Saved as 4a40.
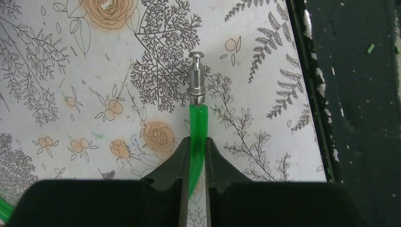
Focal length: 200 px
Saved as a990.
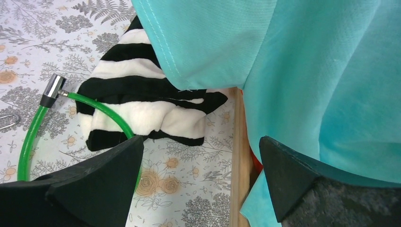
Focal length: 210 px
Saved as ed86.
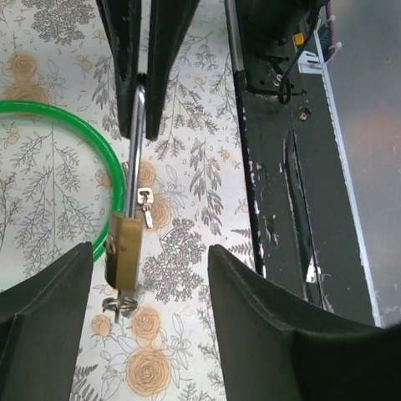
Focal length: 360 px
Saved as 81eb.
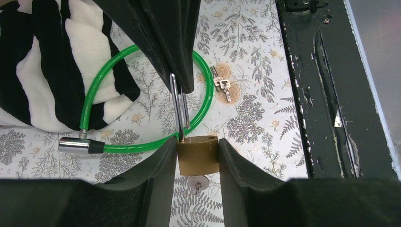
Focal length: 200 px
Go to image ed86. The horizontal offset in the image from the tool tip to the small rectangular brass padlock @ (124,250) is 0.4 inches to the left.
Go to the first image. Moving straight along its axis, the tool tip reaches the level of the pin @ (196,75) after 1.0 inches.
